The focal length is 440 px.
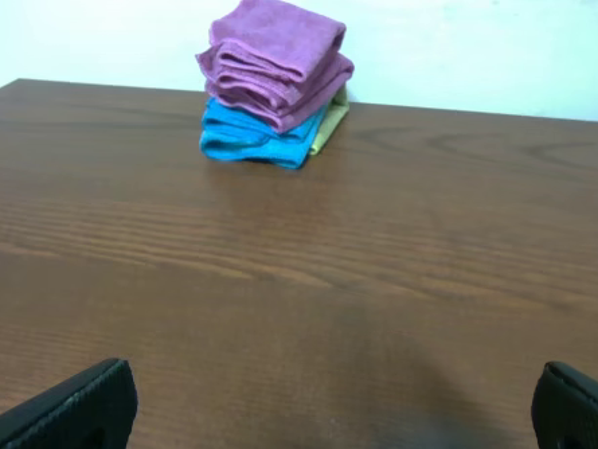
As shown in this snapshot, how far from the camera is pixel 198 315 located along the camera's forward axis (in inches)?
12.26

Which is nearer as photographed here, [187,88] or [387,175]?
[387,175]

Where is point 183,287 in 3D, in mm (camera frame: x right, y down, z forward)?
(-86, 47, 333)

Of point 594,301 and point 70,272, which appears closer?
point 594,301

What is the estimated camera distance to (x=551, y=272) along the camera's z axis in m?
0.334

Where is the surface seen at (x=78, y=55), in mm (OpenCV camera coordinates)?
(-317, -244, 654)

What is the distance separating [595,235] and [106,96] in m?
0.622

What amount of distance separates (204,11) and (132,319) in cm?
44.0

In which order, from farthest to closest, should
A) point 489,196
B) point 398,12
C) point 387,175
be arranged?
1. point 398,12
2. point 387,175
3. point 489,196

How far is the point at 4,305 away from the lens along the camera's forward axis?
1.063ft

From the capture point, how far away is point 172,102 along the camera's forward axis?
60.6cm

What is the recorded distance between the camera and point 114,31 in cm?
62.3

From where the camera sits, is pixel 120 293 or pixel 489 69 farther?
pixel 489 69

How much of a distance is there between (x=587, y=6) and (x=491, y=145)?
0.699 ft

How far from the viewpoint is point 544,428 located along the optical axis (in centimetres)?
8.7

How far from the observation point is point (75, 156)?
49.1cm

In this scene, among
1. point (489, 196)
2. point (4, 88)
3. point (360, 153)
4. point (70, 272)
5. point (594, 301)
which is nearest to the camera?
point (594, 301)

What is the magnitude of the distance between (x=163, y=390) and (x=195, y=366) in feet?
0.075

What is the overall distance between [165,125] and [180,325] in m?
0.321

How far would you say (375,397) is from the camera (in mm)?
257

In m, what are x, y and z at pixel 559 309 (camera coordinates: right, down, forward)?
(0.190, 0.062, 0.303)

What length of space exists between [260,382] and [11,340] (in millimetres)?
170

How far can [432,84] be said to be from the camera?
59.2 cm
